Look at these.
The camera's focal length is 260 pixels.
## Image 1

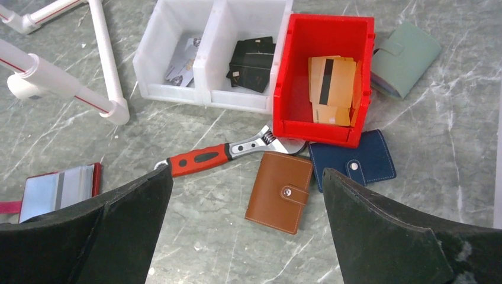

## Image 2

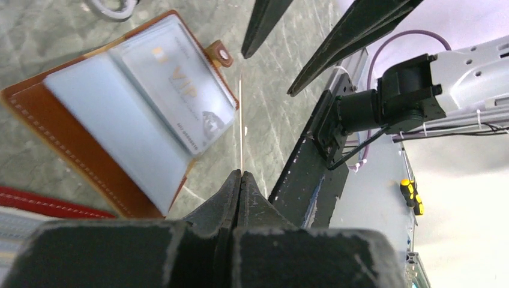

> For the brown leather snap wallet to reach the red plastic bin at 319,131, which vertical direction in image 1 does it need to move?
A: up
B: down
A
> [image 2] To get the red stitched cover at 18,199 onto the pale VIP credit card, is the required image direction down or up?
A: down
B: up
B
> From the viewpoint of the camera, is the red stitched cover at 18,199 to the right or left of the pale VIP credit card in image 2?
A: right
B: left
B
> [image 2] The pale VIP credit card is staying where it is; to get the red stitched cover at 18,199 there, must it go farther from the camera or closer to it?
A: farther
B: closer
A
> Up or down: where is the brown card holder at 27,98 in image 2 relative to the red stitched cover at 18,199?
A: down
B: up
B
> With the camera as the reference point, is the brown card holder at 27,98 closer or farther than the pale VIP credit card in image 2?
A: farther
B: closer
B
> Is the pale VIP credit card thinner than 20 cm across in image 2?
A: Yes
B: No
A
